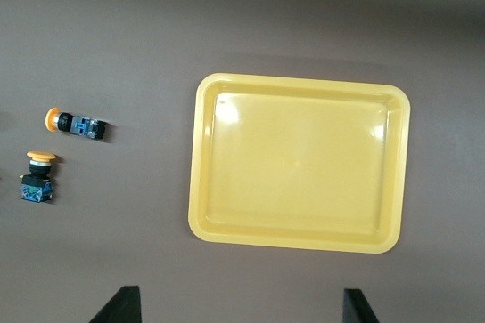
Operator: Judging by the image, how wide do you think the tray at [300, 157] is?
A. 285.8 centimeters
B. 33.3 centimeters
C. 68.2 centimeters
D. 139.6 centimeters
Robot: B
